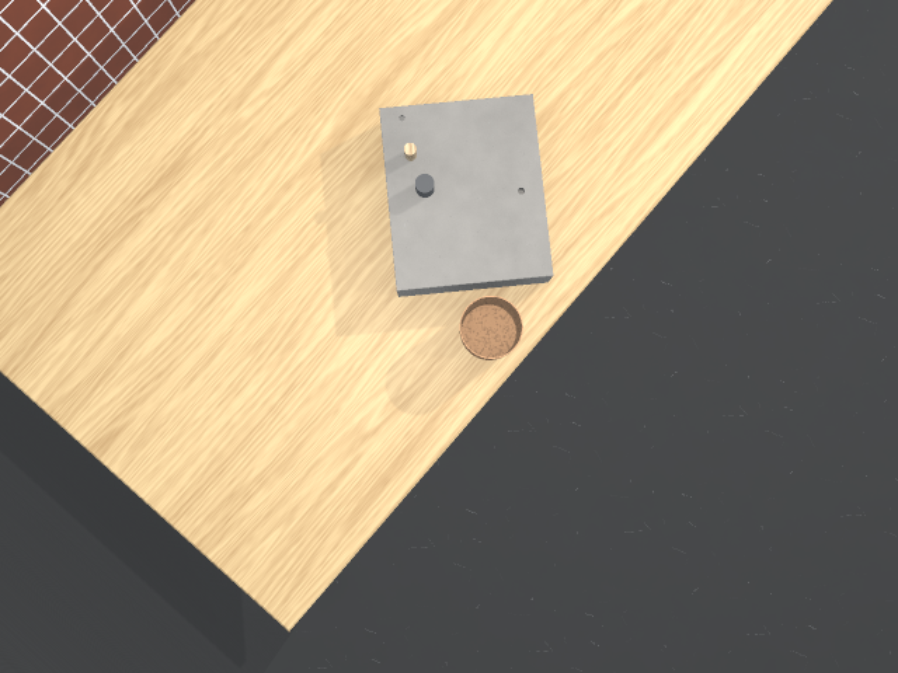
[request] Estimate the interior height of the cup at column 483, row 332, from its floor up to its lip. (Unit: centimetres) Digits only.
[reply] 4
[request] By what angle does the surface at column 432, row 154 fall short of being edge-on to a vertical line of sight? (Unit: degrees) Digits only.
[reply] 90
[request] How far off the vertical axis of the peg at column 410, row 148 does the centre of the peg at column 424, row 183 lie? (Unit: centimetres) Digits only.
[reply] 4
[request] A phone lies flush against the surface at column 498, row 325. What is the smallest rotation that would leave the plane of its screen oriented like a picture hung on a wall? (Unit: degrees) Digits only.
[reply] 90
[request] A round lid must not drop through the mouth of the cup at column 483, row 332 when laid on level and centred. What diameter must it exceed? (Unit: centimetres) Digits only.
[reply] 6
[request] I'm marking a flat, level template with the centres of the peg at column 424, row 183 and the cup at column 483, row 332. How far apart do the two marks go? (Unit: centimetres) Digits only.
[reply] 15
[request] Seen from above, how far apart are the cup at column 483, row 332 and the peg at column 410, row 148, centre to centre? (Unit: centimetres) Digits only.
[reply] 19
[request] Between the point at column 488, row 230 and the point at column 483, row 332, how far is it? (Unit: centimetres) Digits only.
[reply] 10
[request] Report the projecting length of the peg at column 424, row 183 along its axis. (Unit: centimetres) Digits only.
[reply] 2
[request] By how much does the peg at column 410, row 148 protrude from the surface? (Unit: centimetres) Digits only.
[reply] 2
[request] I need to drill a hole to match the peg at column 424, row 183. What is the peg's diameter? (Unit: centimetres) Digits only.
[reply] 2
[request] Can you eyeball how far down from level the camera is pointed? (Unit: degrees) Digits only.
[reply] 84
